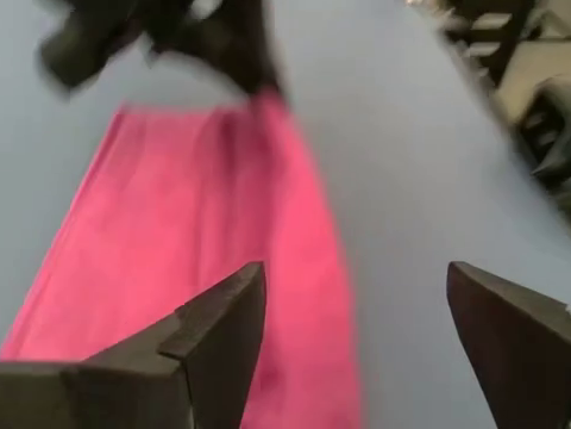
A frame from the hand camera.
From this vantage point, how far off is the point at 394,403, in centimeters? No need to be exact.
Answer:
16 cm.
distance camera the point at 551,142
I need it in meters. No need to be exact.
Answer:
0.22 m.
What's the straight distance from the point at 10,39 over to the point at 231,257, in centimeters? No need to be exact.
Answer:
35 cm.
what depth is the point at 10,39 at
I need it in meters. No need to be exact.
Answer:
0.39 m.
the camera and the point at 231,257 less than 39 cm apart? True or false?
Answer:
True.
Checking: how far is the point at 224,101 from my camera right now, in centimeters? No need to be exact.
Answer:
31 cm.
